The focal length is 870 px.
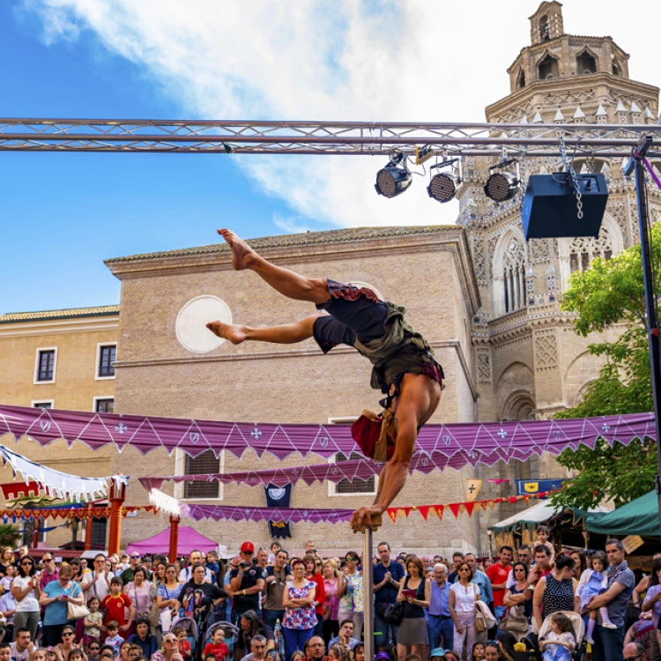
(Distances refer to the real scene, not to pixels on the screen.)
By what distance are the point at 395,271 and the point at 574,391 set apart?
36.8 ft

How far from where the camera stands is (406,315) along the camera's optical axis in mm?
24141

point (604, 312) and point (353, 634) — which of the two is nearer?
point (353, 634)

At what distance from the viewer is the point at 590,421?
13.1 m

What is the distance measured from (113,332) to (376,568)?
2595cm

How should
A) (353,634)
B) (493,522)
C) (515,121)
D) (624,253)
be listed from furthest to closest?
(515,121)
(493,522)
(624,253)
(353,634)

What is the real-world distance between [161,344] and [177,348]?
540mm

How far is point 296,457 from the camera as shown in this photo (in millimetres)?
23734

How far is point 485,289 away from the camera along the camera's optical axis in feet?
124

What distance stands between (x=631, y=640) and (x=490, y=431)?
16.2ft

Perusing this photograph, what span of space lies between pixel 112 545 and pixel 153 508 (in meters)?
7.82

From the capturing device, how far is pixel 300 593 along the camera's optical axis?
420 inches

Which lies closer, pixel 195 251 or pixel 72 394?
pixel 195 251

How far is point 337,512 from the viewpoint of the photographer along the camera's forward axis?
21219mm

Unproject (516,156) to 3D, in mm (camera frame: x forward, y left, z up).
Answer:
(9734, -2094, 1956)

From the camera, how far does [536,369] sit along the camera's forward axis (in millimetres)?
33938

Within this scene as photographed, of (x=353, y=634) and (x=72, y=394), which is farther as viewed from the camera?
(x=72, y=394)

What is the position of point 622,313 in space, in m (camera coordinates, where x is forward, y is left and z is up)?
(19.94, -6.72, 0.40)

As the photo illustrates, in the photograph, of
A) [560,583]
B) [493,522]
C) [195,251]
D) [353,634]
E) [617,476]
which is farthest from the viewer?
[493,522]

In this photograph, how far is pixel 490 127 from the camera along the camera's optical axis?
9.42 m

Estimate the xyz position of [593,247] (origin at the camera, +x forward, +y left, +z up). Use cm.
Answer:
(3525, -1070, 339)

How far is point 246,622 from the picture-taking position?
1083 cm

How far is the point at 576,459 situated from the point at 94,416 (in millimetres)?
10603
